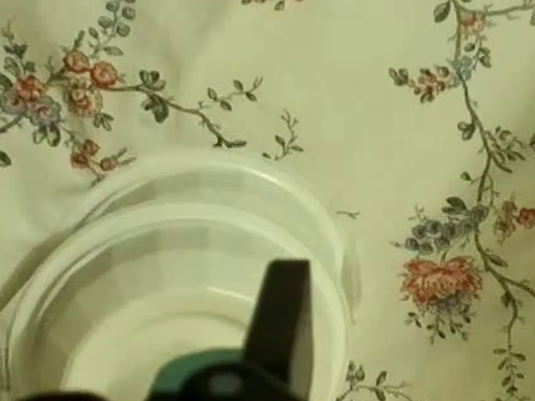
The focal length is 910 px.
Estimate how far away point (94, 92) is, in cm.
37.1
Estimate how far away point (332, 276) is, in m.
0.38
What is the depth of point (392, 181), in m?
0.41
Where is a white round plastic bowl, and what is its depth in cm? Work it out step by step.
Position in the image: (138, 296)
Endpoints: (10, 309), (347, 302)
Span in the image = sqrt((347 - 10)^2 + (309 - 302)^2) = 337 px
Physical span: about 13.5 cm
Depth = focal length * physical span / span in the image = 910 * 13.5 / 337 = 36.5 cm
